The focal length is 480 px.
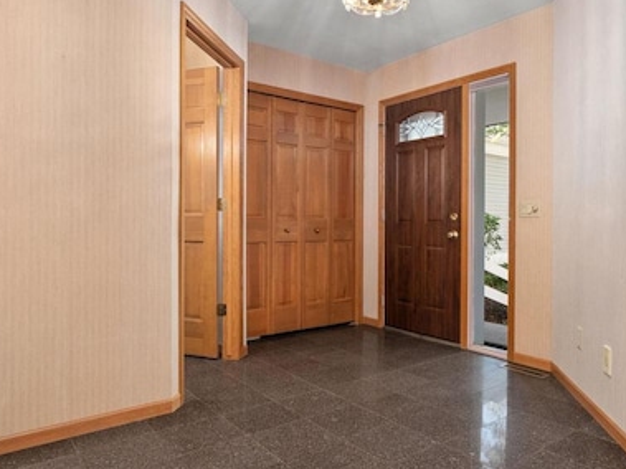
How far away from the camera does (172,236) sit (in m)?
2.61

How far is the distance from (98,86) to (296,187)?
209 centimetres

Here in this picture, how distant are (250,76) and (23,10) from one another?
1962 mm

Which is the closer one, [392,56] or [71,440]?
[71,440]

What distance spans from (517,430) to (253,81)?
319 centimetres

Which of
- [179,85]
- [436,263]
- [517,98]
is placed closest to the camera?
[179,85]

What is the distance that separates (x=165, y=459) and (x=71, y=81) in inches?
67.1

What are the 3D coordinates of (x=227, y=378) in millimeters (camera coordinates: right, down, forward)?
(-518, 909, 3105)

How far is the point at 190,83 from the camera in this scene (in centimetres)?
364

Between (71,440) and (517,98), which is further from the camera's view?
(517,98)

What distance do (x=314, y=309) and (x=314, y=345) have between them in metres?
0.58

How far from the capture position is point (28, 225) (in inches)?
87.3

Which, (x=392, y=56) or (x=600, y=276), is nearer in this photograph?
(x=600, y=276)

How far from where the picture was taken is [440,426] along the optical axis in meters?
2.24

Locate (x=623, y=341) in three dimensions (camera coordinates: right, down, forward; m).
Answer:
(1.37, 0.47, 1.95)

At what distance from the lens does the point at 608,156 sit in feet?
7.01

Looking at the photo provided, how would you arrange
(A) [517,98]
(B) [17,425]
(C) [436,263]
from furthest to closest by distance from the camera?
(C) [436,263]
(A) [517,98]
(B) [17,425]

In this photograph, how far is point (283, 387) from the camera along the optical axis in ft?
9.51

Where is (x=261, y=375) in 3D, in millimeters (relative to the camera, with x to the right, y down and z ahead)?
(-308, 908, 3142)

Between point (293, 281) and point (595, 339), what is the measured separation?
2.55 meters

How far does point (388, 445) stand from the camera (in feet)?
6.79

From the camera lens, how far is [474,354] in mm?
3494

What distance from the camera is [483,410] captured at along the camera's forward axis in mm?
2421
